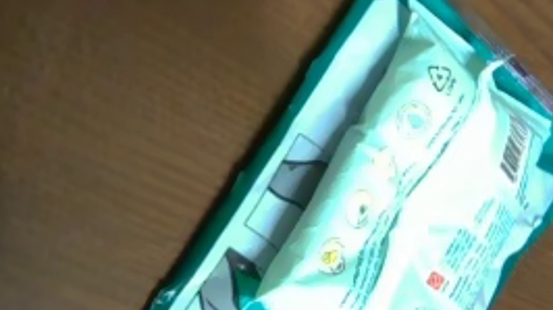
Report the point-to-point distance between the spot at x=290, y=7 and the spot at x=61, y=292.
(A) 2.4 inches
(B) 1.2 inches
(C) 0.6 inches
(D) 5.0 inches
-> D
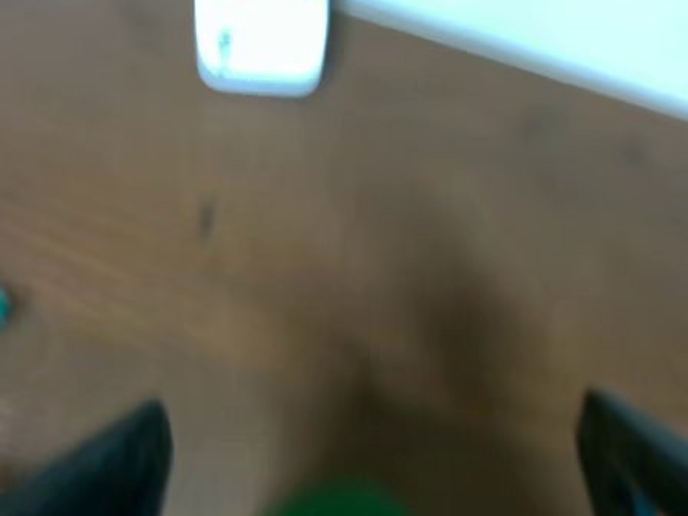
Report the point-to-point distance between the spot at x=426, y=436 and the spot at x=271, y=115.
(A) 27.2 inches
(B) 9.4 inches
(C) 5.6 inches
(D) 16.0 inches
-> B
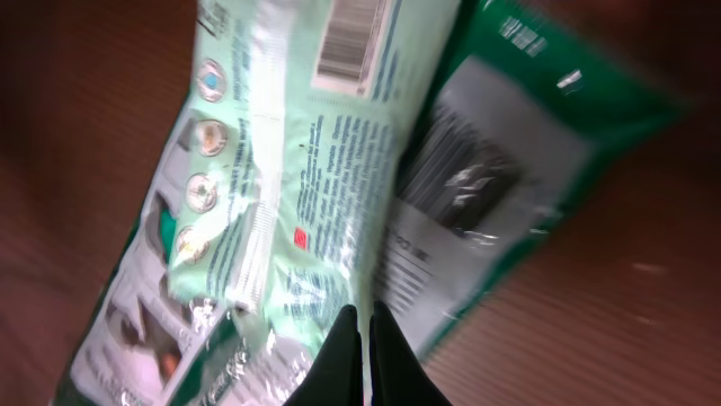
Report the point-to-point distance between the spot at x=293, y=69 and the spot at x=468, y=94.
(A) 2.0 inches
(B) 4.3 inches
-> A
